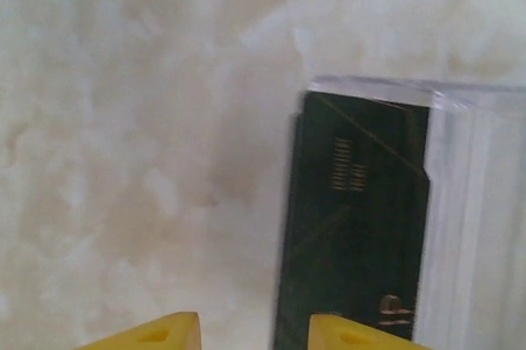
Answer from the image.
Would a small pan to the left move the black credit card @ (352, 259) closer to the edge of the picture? Yes
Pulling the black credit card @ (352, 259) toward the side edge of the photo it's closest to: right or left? Right
